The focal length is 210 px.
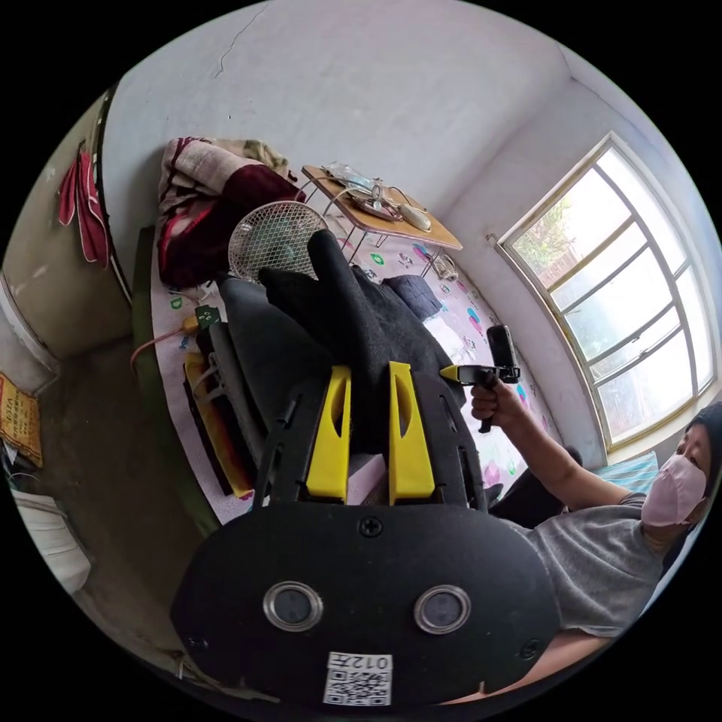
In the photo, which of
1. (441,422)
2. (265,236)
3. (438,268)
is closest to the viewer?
(441,422)

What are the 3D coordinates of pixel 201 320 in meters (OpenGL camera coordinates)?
(-0.598, 0.172, -0.641)

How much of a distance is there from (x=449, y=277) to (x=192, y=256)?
85.92 inches

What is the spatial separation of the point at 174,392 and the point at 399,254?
6.214ft

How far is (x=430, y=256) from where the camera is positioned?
2045 millimetres

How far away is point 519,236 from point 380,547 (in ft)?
9.86

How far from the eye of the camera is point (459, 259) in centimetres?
234.0

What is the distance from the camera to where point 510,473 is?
1266 mm

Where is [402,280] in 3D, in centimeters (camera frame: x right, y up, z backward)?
(23.5, 50.9, -119.3)

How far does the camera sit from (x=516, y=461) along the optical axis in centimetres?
134.6

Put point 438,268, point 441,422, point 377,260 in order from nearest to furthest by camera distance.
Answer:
point 441,422 → point 377,260 → point 438,268

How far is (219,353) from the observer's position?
1.348 ft

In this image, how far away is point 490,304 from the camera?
229.2 cm

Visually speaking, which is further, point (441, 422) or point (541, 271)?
point (541, 271)

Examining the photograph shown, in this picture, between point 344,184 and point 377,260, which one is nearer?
point 344,184

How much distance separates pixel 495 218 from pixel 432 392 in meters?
2.83

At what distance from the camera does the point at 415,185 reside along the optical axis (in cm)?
155.6

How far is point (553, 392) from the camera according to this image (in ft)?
6.62

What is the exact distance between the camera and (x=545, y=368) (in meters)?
2.03

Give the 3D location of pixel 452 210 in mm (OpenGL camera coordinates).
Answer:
(1113, 1938, -2089)

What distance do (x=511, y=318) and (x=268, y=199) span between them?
2.66 m

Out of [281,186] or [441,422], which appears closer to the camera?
[441,422]

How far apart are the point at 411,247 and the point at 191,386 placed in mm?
2166
